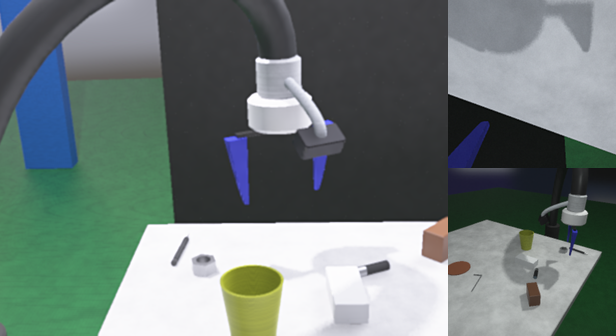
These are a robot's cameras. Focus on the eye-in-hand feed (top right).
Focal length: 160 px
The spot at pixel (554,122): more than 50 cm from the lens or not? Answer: No
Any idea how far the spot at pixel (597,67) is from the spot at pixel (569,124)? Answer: 9.7 cm
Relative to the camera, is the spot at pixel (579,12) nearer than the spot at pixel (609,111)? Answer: Yes
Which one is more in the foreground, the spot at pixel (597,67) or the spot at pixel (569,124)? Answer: The spot at pixel (597,67)
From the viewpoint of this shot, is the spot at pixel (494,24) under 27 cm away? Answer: Yes
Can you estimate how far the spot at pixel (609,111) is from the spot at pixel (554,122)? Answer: 7.9 cm
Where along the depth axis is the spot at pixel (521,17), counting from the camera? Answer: 17.2 cm
